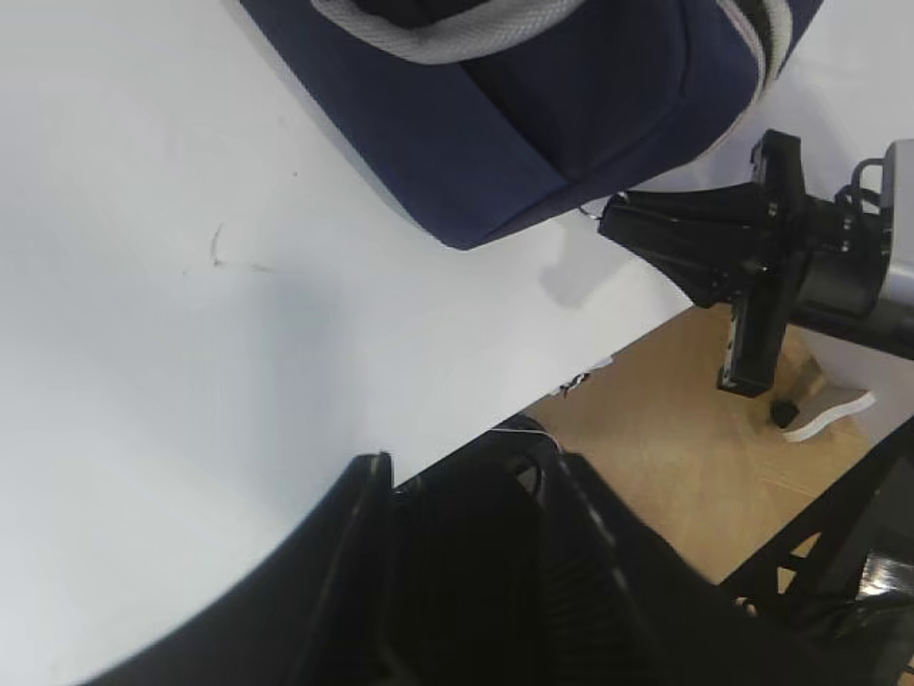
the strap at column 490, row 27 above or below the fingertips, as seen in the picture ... above
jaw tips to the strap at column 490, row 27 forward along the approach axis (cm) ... 14.1
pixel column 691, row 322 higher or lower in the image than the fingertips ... higher
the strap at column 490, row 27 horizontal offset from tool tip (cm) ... right: 0.7
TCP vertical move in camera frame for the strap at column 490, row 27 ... up
